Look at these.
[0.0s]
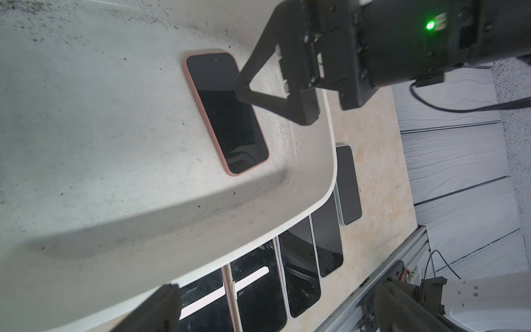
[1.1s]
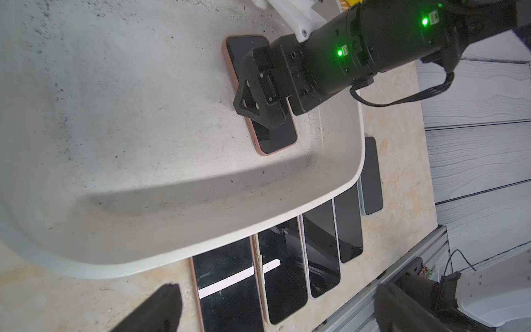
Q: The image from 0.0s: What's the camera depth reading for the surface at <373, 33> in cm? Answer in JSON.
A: {"value_cm": 12.4}
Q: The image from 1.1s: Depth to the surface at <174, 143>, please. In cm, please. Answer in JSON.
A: {"value_cm": 22.8}
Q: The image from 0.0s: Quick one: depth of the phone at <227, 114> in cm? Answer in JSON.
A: {"value_cm": 27.8}
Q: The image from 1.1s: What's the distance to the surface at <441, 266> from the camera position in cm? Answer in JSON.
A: {"value_cm": 57.3}
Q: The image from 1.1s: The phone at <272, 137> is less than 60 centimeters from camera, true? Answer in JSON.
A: {"value": true}
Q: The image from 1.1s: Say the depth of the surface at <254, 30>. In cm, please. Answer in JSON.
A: {"value_cm": 29.2}
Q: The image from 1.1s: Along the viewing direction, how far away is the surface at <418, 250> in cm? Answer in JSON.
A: {"value_cm": 51.6}
